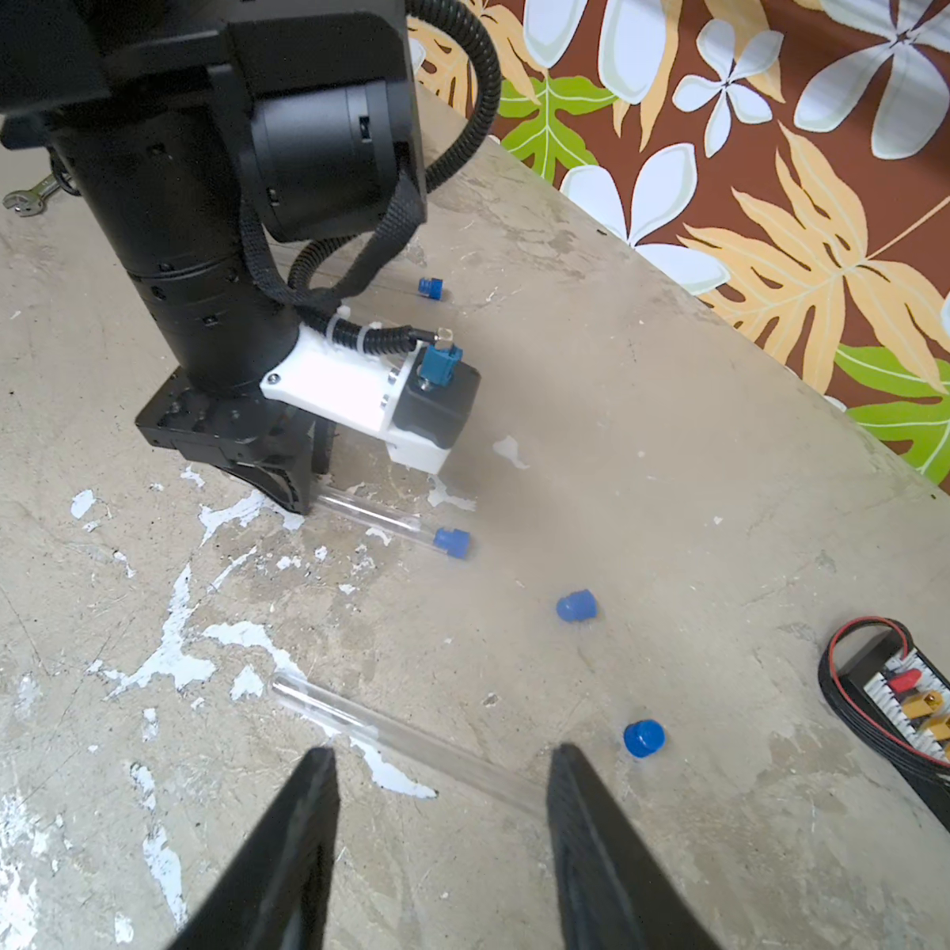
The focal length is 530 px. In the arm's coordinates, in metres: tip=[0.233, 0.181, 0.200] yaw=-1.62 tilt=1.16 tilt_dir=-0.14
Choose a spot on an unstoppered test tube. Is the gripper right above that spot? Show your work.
Unstoppered test tube: at (408, 741)
Where the gripper would land: (357, 873)
Error right in the image ≈ 0.019 m
Error up in the image ≈ 0.052 m
Image right, in the arm's axes = (cos(yaw), sin(yaw)) = (cos(-1.62), sin(-1.62)) = (-0.049, -0.999)
Image up, in the arm's axes = (-sin(yaw), cos(yaw)) = (0.999, -0.049)
Move = error right · image right + error up · image up = 0.019 · (-0.049, -0.999) + 0.052 · (0.999, -0.049) = (0.051, -0.022) m
Goal = tip + move = (0.233, 0.181) + (0.051, -0.022) = (0.284, 0.159) m
Length of the move = √(0.051² + (-0.022)²) = 0.056 m
Lined up (within 0.02 m)? 0.056 ≥ 0.02, so no
